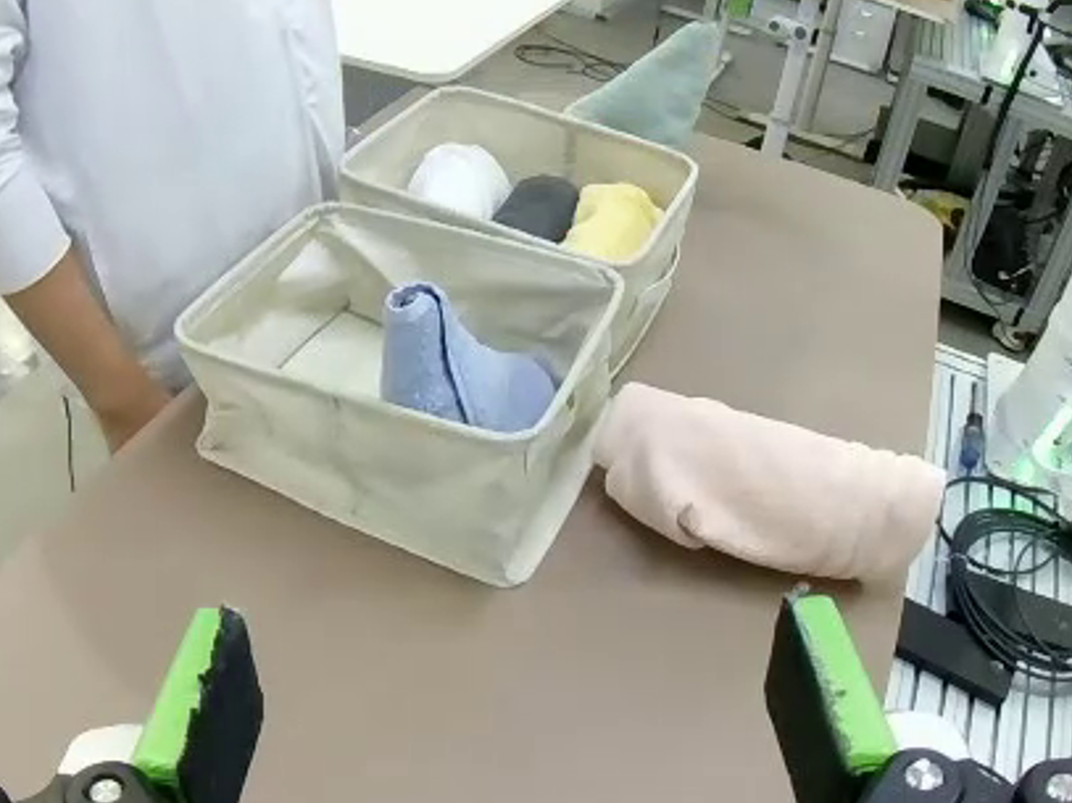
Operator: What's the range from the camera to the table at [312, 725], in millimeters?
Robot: Its depth is about 557 mm.
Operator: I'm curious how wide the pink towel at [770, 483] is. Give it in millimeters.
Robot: I'd put it at 102 mm.
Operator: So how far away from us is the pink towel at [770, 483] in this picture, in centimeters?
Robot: Roughly 63.9 cm from the viewpoint.
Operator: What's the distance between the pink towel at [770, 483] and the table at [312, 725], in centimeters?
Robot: Approximately 34.6 cm.
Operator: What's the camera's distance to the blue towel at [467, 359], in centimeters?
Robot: 62.8 cm from the camera.
